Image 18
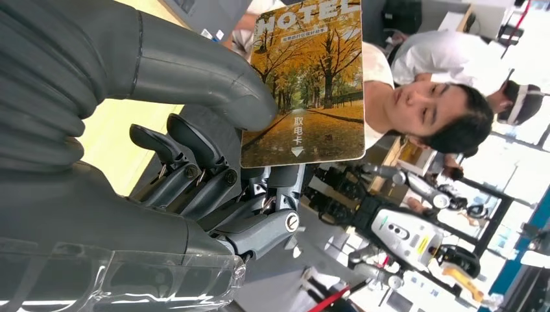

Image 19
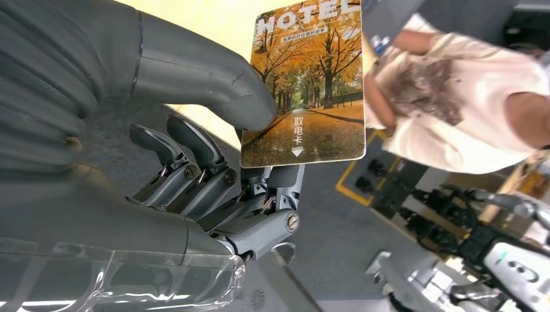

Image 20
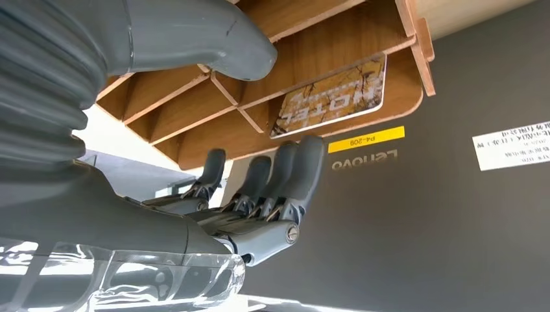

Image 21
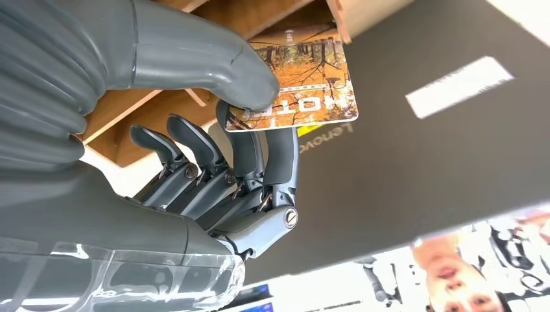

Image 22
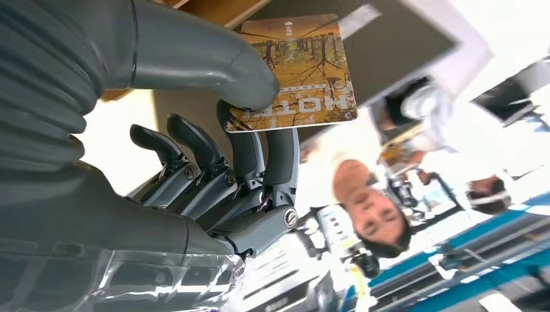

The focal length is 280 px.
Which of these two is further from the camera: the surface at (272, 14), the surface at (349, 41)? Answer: the surface at (272, 14)
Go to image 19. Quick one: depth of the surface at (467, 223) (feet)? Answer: 5.4 feet
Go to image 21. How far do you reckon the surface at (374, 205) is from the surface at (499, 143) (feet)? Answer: 0.3 feet
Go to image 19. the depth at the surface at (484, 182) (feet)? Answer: 6.7 feet
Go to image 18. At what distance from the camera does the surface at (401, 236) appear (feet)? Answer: 5.3 feet
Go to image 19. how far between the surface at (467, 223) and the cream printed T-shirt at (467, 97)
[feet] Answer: 3.7 feet
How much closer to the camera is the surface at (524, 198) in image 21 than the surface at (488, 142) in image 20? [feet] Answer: 0.1 feet
